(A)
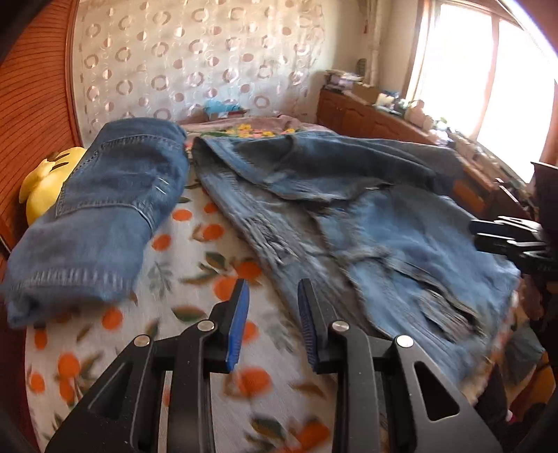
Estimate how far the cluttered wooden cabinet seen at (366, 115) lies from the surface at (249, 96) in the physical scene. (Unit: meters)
1.04 m.
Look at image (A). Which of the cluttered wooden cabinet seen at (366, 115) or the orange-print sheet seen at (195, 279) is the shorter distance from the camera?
The orange-print sheet.
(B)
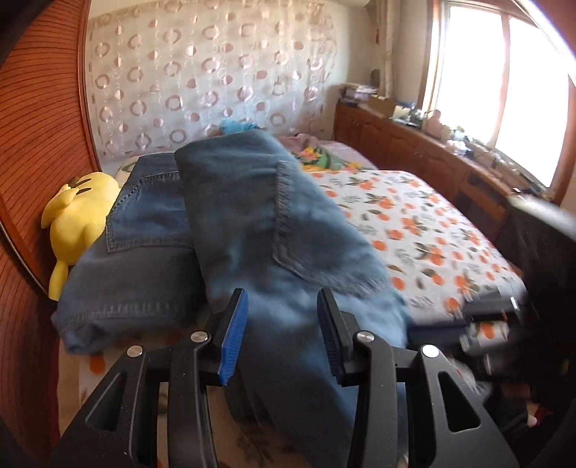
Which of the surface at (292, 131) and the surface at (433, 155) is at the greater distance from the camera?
The surface at (292, 131).
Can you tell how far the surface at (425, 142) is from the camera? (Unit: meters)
1.22 m.
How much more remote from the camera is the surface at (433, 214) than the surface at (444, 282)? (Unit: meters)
0.12 m.
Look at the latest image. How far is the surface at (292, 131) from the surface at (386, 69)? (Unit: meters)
1.17 m.
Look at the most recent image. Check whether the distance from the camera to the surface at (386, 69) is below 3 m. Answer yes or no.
Yes.
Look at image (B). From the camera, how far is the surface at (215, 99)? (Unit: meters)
1.57 m.
